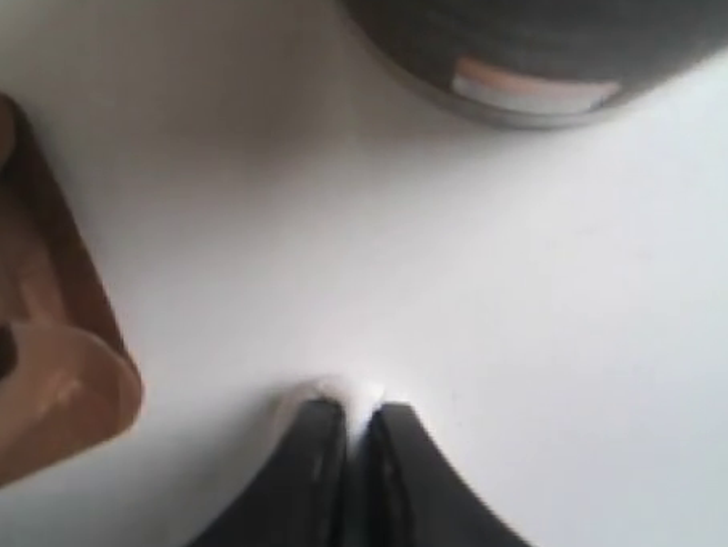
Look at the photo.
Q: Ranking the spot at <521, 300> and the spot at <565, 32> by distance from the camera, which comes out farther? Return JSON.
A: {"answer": "spot at <521, 300>"}
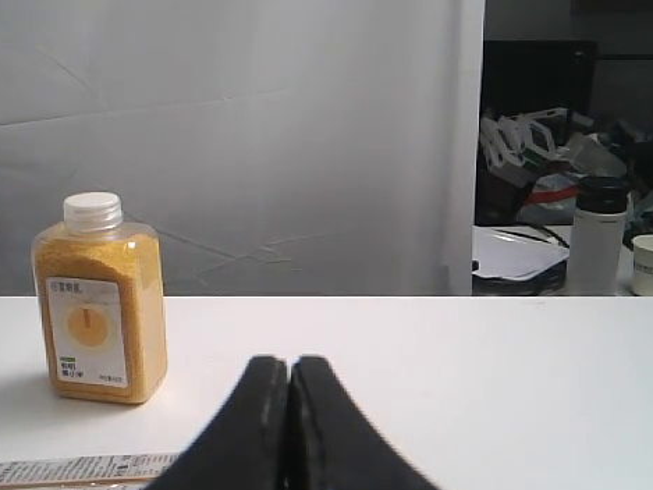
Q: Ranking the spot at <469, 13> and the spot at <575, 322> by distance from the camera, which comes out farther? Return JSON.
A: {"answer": "spot at <469, 13>"}
